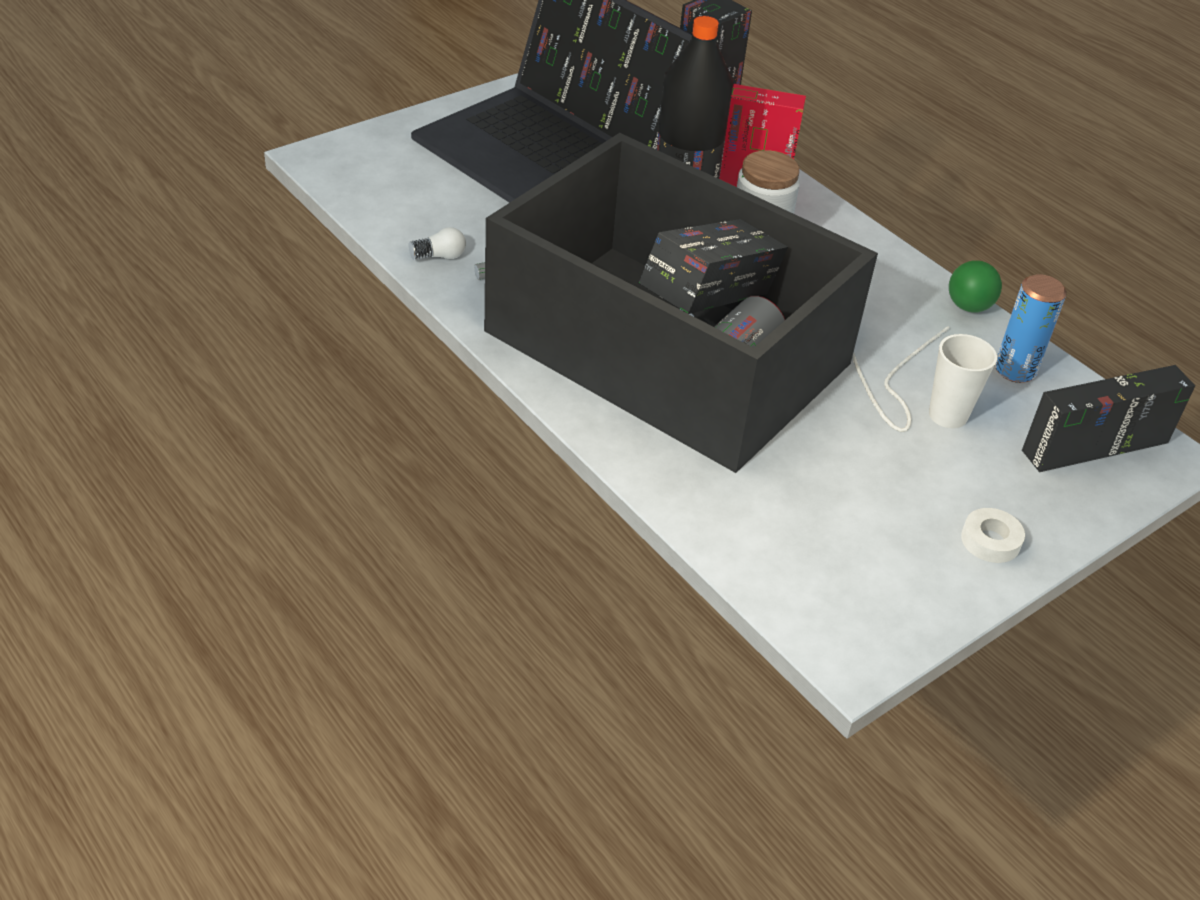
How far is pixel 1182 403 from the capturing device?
1656 millimetres

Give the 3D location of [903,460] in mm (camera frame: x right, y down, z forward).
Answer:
(354, 12, 1652)

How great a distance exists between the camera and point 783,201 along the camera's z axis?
72.23 inches

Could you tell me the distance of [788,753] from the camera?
2.261 meters

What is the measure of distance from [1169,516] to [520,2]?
2914 millimetres

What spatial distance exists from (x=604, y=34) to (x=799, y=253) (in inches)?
21.78

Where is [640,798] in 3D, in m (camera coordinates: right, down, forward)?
(0.062, 0.537, 2.183)

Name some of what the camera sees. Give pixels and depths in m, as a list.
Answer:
- cup (959, 378): 1.636 m

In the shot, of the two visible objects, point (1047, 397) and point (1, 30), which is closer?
point (1047, 397)

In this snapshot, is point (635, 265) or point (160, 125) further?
point (160, 125)

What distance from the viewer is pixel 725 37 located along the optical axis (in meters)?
1.996

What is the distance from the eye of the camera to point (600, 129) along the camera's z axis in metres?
2.094

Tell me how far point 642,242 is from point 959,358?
0.445 meters

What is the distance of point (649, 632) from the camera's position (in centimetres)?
242.0

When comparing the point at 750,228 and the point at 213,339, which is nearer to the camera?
the point at 750,228

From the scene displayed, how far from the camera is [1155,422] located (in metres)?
1.663

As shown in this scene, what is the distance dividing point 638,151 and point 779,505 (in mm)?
507

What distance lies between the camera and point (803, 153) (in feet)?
11.715
